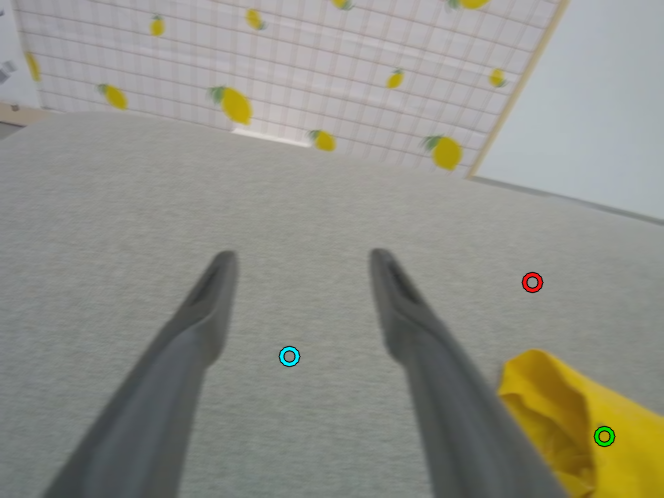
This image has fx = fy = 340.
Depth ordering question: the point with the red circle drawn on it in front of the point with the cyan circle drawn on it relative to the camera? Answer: No.
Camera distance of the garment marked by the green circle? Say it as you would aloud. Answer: Eighteen centimetres.
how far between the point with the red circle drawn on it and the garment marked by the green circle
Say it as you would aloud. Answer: Fifteen centimetres.
